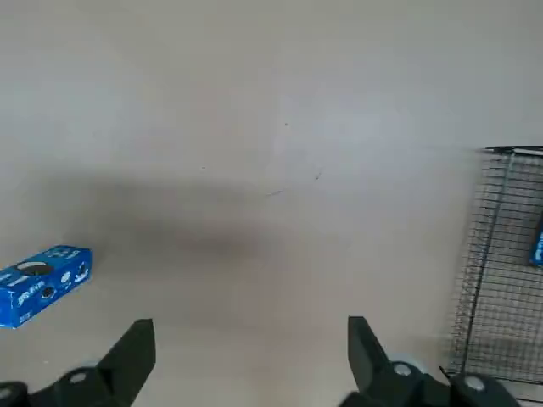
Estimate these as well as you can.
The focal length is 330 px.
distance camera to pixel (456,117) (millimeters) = 521
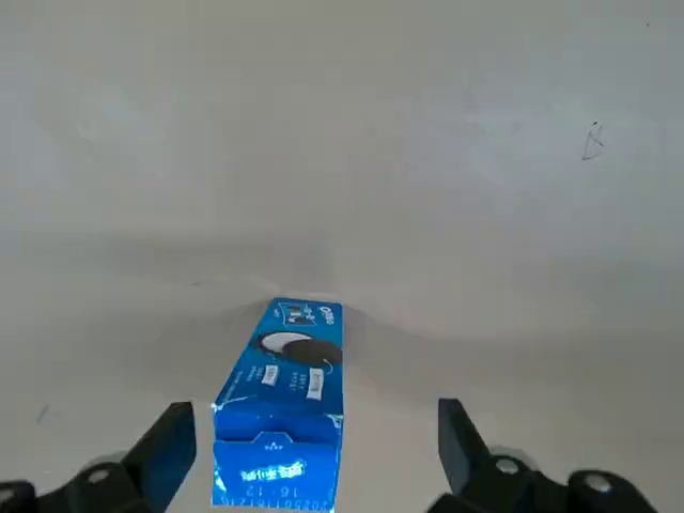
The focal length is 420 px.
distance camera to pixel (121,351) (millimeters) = 367
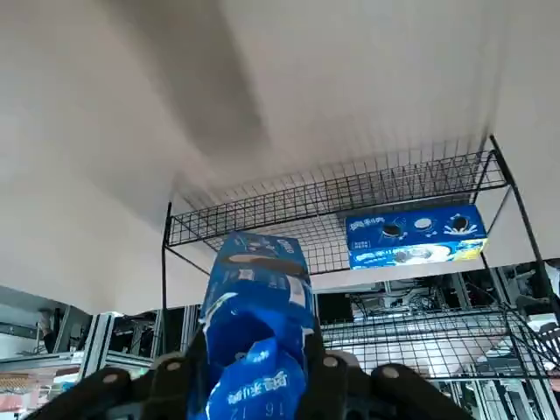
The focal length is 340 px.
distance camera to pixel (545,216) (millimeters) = 505
